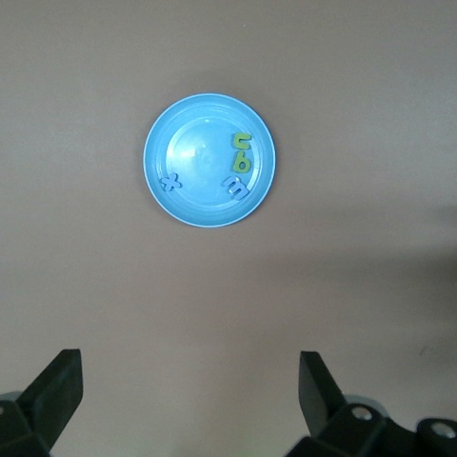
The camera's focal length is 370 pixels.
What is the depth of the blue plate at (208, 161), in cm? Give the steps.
Real span ≈ 19.9 cm
Edge pixels: (209, 93), (209, 227)
Span in pixels = 227 − 93 = 134 px
Depth = focal length × real span ÷ span in pixels = 370 × 19.9 ÷ 134 = 54.9 cm
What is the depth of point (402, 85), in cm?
55.0
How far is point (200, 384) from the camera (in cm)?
64.7
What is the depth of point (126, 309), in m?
0.627
